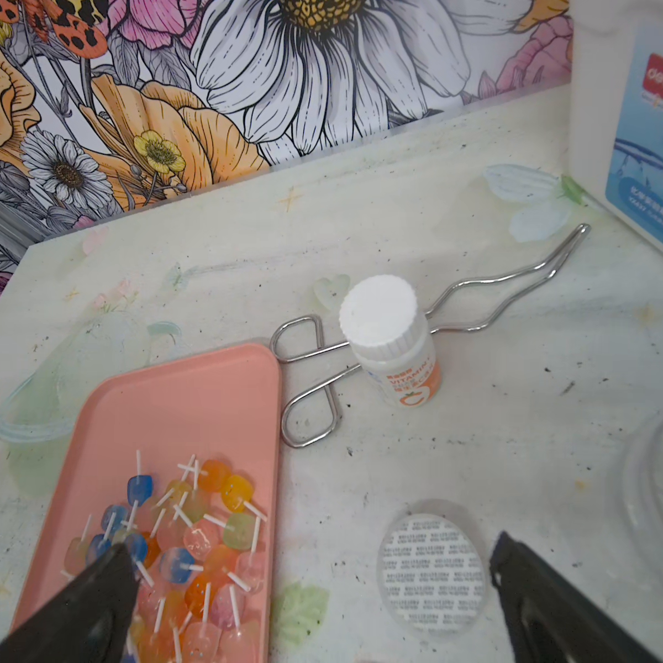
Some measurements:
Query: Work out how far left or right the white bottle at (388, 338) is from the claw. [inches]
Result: right by 1.3 inches
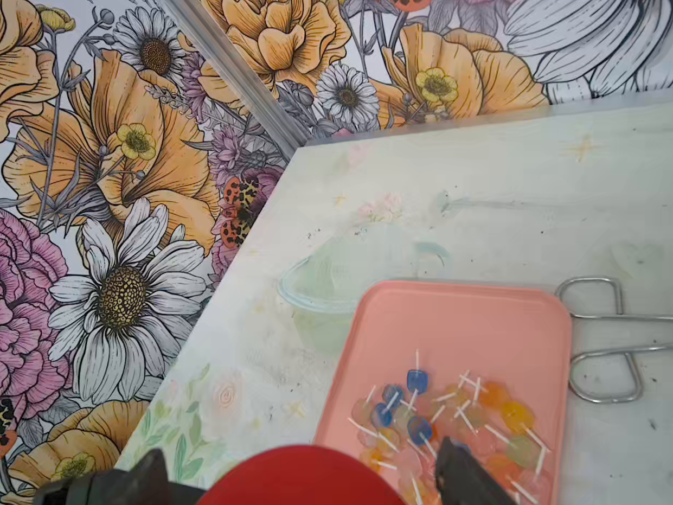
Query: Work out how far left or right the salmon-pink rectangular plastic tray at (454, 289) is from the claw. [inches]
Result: right by 6.3 inches
